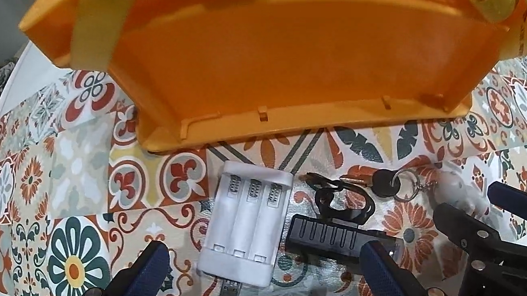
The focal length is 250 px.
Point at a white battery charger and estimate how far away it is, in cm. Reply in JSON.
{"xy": [252, 196], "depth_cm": 16.4}
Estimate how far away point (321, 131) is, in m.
0.183
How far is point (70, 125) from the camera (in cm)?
20.9
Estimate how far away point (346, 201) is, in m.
0.166
